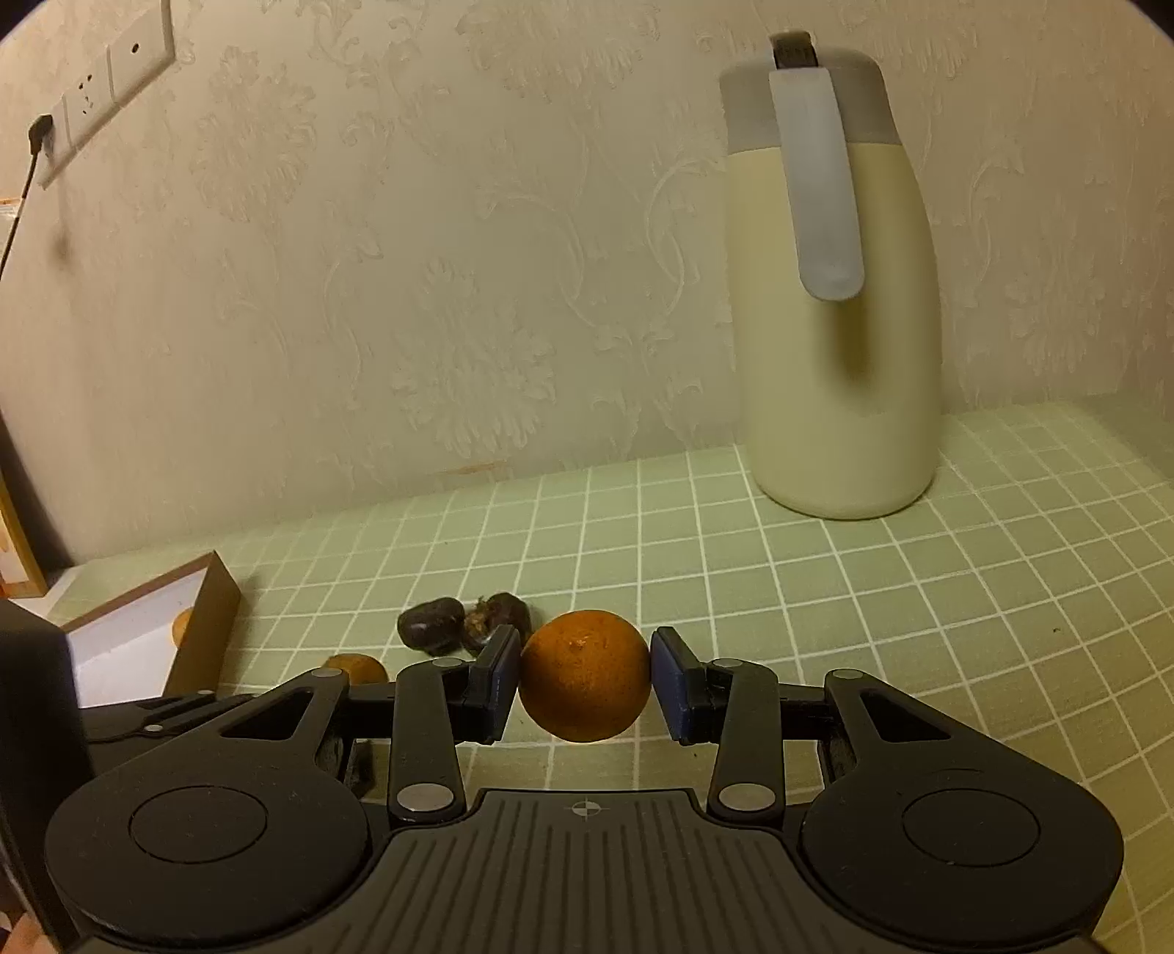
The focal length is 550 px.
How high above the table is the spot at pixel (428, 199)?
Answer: It's 230 mm up.
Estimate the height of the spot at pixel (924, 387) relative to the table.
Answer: Its height is 81 mm.
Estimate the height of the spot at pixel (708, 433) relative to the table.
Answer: Its height is 0 mm.
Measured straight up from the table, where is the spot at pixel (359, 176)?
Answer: It's 268 mm up.
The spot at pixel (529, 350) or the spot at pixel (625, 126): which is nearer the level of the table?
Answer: It's the spot at pixel (529, 350).
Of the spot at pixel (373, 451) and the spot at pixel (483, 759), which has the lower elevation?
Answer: The spot at pixel (483, 759) is lower.
